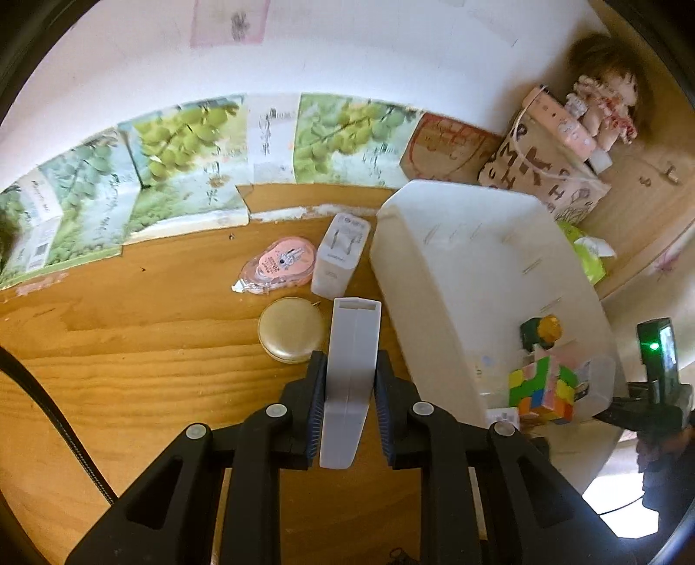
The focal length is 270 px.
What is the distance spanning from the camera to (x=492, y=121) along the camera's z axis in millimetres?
305

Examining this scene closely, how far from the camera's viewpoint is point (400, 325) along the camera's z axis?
0.722 feet

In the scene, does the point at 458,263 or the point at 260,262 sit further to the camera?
the point at 458,263

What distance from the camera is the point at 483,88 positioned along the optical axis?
0.25m

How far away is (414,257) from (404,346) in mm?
81

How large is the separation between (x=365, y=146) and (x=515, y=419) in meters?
0.36

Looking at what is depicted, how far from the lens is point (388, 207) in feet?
0.67

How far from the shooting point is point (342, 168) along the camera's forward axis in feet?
1.09

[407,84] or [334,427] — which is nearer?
[334,427]

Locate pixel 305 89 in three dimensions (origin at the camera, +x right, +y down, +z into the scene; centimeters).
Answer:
(-4.6, -21.8, 22.8)

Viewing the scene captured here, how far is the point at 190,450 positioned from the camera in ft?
0.18

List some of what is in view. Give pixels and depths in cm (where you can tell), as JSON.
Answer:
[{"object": "colour cube", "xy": [543, 387], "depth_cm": 18.4}, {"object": "patterned bag", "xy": [543, 174], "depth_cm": 27.3}, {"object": "round gold tin", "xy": [290, 336], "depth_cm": 20.1}, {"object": "white bin", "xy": [461, 270], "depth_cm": 29.3}, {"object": "doll", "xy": [604, 104]}, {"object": "white charger", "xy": [339, 257], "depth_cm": 19.8}]

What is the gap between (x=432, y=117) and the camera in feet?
0.96

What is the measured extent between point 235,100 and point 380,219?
20.6 cm

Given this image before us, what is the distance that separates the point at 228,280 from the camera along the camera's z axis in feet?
0.75

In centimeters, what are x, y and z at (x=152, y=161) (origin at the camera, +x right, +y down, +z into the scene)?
(-24.0, -15.8, 23.5)

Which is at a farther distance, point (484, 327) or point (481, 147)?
point (481, 147)

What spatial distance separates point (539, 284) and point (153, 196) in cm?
51.7
